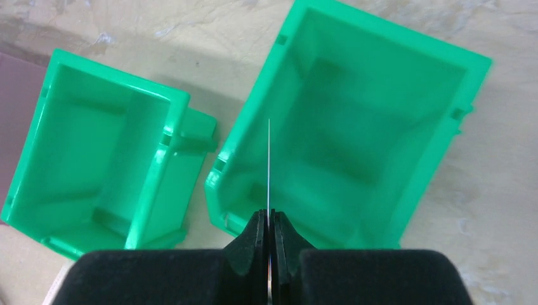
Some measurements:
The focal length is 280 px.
gripper tip distance to the green bin at (381, 76) (centimeters)	14.9
the thin card at (268, 159) separation from fingertips (centimeters)	10.4
